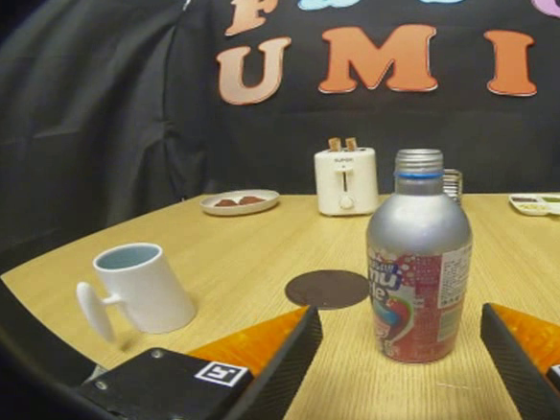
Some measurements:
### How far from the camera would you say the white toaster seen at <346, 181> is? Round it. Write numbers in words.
Seventy-two centimetres.

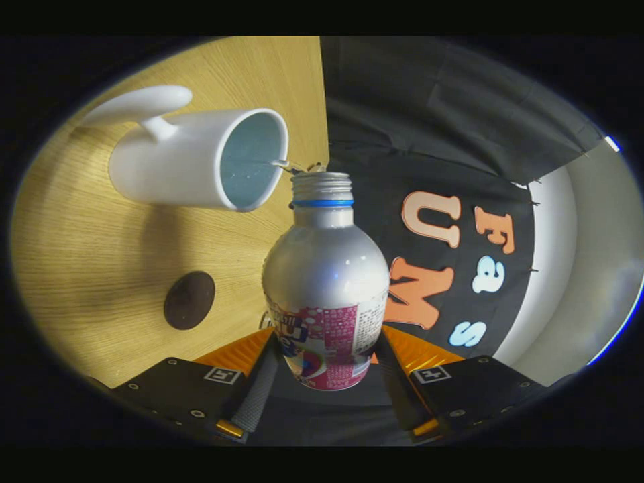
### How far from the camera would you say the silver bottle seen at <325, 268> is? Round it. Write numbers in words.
Nine centimetres.

